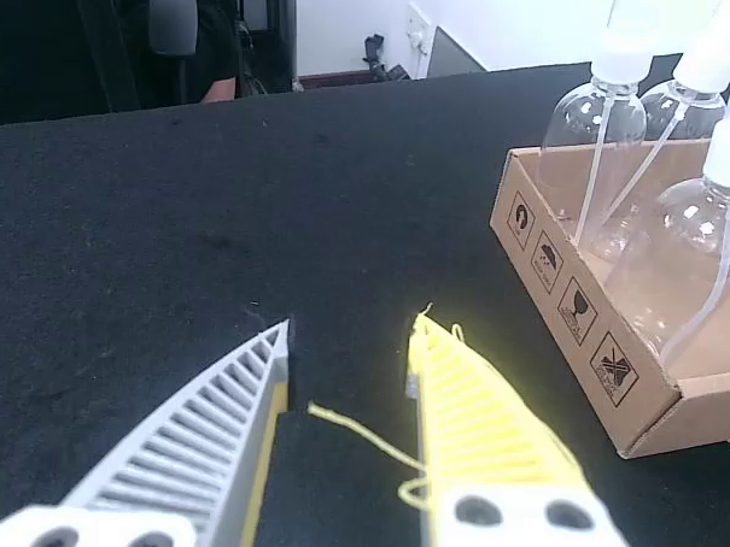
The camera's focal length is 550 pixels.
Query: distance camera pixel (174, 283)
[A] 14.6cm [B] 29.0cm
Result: [B] 29.0cm
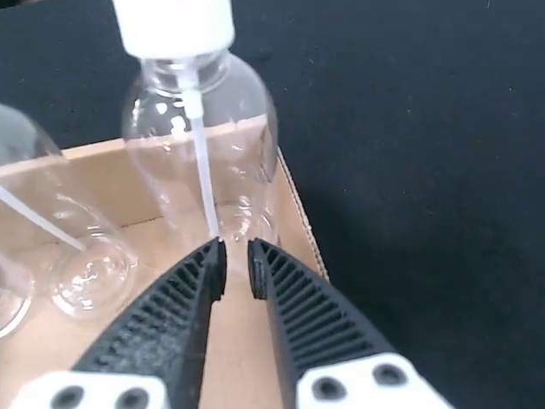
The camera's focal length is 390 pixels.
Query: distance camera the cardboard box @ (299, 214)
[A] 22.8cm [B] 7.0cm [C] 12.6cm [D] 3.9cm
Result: [C] 12.6cm
